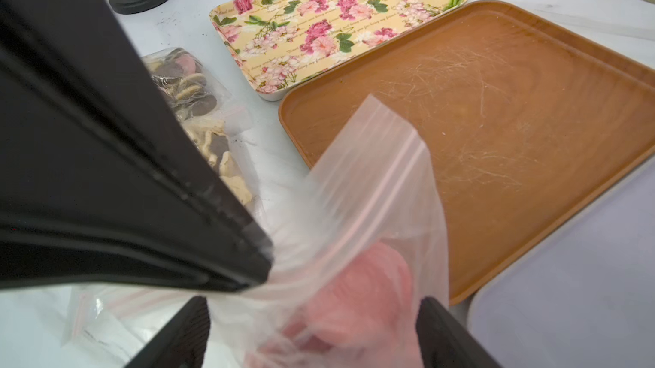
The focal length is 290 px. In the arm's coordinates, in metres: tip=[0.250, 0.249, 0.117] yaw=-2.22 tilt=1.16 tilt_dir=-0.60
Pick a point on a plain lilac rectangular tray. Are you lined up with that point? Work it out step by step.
Plain lilac rectangular tray: pixel (604, 321)
Where the gripper would land, going straight down: (330, 360)
Offset right in the picture ≈ 0.158 m
Offset up in the picture ≈ 0.018 m
Picture right, in the arm's axes = (cos(yaw), sin(yaw)) = (cos(-2.22), sin(-2.22)) = (-0.605, -0.797)
Picture up, in the arm's axes = (-sin(yaw), cos(yaw)) = (0.797, -0.605)
Move = offset right × picture right + offset up × picture up = 0.158 × (-0.605, -0.797) + 0.018 × (0.797, -0.605) = (-0.081, -0.137) m
Target = tip + move = (0.250, 0.249) + (-0.081, -0.137) = (0.169, 0.112) m
Length of the move = √((-0.081)² + (-0.137)²) = 0.159 m
Lined up (within 0.02 m)? 0.159 ≥ 0.02, so no
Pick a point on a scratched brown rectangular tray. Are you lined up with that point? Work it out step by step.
Scratched brown rectangular tray: pixel (538, 115)
Where the gripper would land, going straight down: (330, 360)
Offset right in the picture ≈ 0.191 m
Offset up in the picture ≈ 0.171 m
Picture right, in the arm's axes = (cos(yaw), sin(yaw)) = (cos(-2.22), sin(-2.22)) = (-0.605, -0.797)
Picture up, in the arm's axes = (-sin(yaw), cos(yaw)) = (0.797, -0.605)
Move = offset right × picture right + offset up × picture up = 0.191 × (-0.605, -0.797) + 0.171 × (0.797, -0.605) = (0.021, -0.256) m
Target = tip + move = (0.250, 0.249) + (0.021, -0.256) = (0.271, -0.007) m
Length of the move = √(0.021² + (-0.256)²) = 0.257 m
Lined up (within 0.02 m)? 0.257 ≥ 0.02, so no
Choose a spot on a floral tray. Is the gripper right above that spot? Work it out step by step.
Floral tray: pixel (309, 22)
Where the gripper would land, going straight down: (330, 360)
Offset right in the picture ≈ -0.018 m
Offset up in the picture ≈ 0.353 m
Picture right, in the arm's axes = (cos(yaw), sin(yaw)) = (cos(-2.22), sin(-2.22)) = (-0.605, -0.797)
Picture up, in the arm's axes = (-sin(yaw), cos(yaw)) = (0.797, -0.605)
Move = offset right × picture right + offset up × picture up = -0.018 × (-0.605, -0.797) + 0.353 × (0.797, -0.605) = (0.292, -0.199) m
Target = tip + move = (0.250, 0.249) + (0.292, -0.199) = (0.542, 0.050) m
Length of the move = √(0.292² + (-0.199)²) = 0.353 m
Lined up (within 0.02 m)? 0.353 ≥ 0.02, so no
